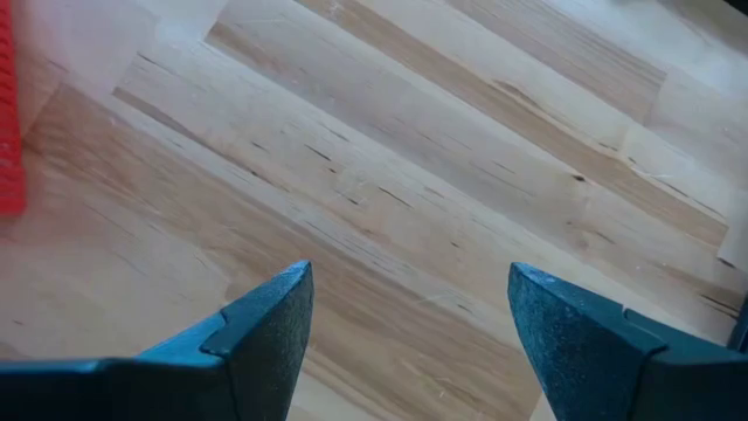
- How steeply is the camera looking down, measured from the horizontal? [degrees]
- around 83 degrees
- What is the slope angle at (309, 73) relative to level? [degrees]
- around 0 degrees
